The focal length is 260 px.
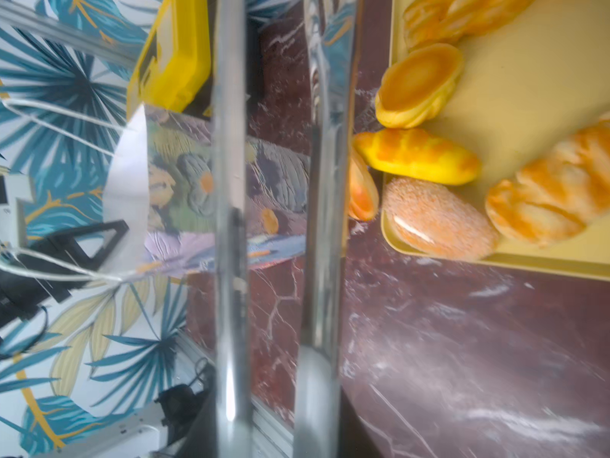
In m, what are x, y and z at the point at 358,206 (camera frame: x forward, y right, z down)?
(0.305, 0.060, -0.024)

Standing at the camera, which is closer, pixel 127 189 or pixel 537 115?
pixel 537 115

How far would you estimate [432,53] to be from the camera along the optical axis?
27.4cm

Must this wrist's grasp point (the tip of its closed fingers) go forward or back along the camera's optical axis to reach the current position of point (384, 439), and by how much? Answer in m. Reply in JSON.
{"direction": "back", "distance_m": 0.033}

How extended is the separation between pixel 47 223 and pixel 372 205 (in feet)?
2.40

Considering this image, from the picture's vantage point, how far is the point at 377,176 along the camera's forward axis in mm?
332

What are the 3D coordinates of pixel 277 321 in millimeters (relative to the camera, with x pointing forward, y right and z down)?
(483, -54, 162)

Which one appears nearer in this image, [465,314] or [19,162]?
[465,314]

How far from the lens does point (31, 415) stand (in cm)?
53.9

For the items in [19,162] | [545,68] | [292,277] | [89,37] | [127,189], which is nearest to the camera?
[545,68]

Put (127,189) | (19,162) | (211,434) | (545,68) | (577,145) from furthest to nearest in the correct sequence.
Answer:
(19,162) > (127,189) > (545,68) > (577,145) > (211,434)

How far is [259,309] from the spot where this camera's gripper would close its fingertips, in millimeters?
443

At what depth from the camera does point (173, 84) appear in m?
0.43

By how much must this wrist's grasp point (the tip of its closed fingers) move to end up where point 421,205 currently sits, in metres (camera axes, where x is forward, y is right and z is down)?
(0.170, 0.122, -0.071)

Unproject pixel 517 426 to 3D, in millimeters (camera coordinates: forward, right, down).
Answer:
(265, 194, 170)

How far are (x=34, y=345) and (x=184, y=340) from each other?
349mm

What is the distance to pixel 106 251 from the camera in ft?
1.01

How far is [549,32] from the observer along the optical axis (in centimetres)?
24.9

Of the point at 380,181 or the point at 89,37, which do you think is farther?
the point at 89,37

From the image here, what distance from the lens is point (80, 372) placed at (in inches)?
23.81

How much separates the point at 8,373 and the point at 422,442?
32.41 inches

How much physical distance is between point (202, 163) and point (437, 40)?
27.6cm

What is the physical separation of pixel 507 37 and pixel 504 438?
0.36 metres

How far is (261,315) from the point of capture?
20.20 inches

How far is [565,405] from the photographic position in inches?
9.68

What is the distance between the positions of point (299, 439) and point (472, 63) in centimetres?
34.6

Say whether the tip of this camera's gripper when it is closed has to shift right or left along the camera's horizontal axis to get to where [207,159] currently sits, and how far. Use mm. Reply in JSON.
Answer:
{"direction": "left", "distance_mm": 85}
